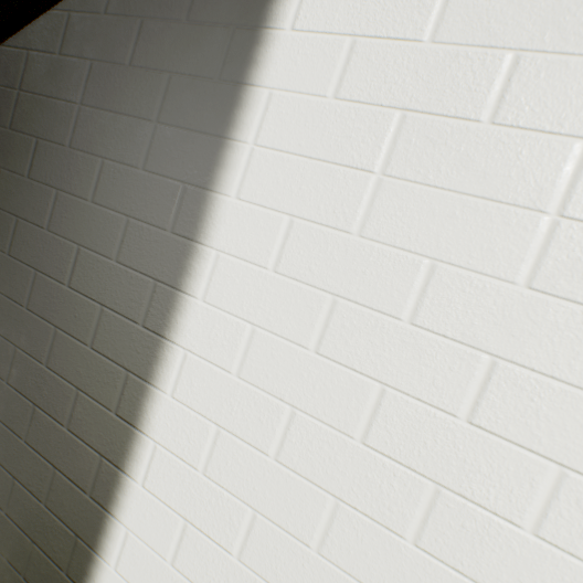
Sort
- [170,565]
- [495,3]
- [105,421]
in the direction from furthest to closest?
1. [105,421]
2. [170,565]
3. [495,3]

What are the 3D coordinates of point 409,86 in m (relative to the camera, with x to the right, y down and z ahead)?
(0.30, -0.51, 0.91)

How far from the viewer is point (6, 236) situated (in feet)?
4.98

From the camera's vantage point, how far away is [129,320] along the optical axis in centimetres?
123

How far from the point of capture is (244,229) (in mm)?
1070

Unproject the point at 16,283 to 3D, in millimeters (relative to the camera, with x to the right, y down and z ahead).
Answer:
(-1149, -32, 1478)

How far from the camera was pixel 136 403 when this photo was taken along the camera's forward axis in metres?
1.20

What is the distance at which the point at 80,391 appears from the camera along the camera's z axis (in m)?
1.30

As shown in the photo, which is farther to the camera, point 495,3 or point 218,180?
point 218,180

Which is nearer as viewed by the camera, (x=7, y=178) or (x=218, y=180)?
(x=218, y=180)

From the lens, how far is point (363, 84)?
0.95 metres

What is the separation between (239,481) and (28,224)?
1.32m

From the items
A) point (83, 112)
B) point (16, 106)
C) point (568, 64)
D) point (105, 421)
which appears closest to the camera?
point (568, 64)

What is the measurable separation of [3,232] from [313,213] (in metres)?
1.40

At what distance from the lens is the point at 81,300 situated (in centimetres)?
132

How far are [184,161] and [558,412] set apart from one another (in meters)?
1.22

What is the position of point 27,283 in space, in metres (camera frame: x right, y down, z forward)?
(-1.08, -0.03, 1.45)

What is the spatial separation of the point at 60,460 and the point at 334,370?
45.5 inches

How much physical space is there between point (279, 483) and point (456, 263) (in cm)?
76

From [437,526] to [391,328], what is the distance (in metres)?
0.48

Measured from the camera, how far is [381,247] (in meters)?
0.91

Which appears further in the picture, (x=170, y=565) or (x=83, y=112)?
(x=83, y=112)

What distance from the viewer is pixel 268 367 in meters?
1.02
